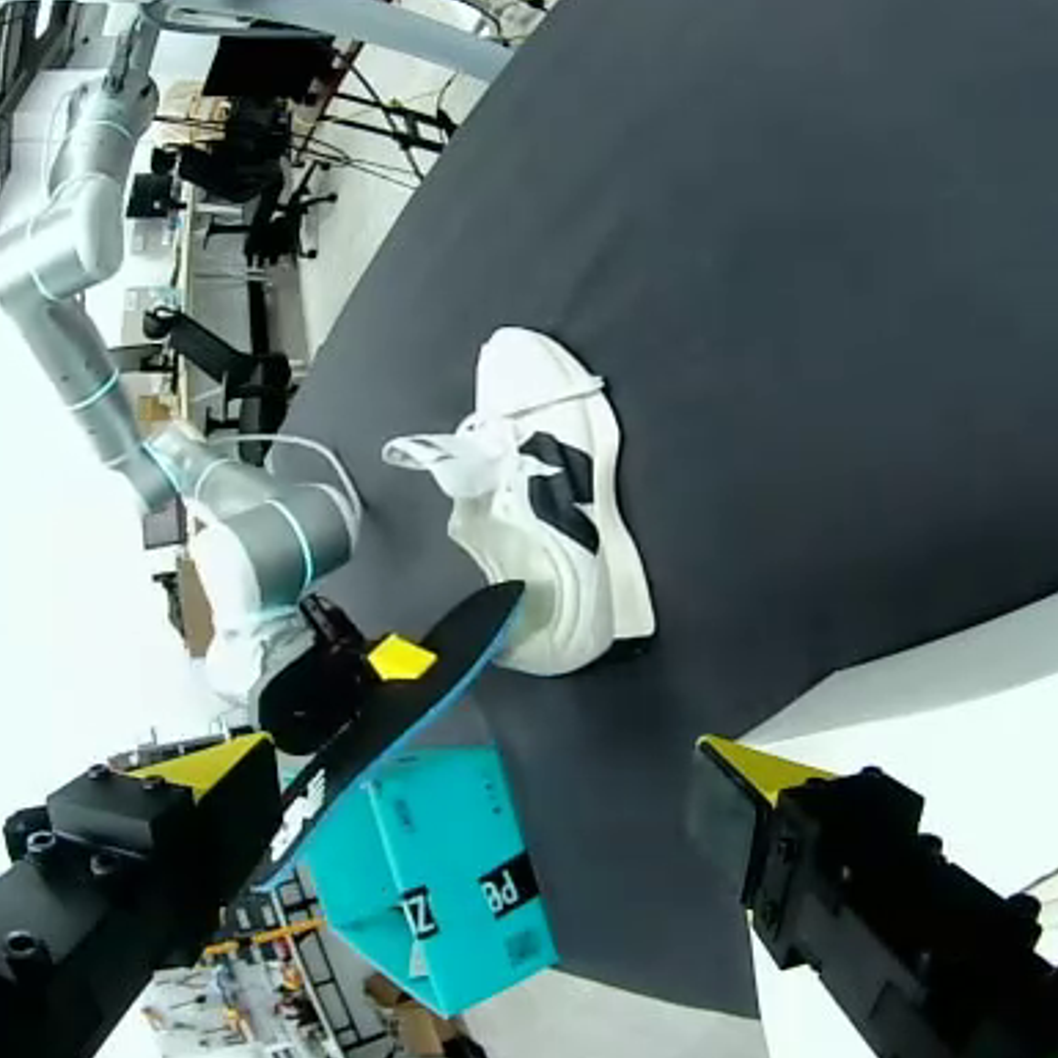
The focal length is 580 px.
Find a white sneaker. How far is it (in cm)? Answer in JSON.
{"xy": [526, 471], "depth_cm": 41.9}
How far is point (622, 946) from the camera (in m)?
0.456
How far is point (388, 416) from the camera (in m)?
0.758
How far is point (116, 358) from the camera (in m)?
2.891
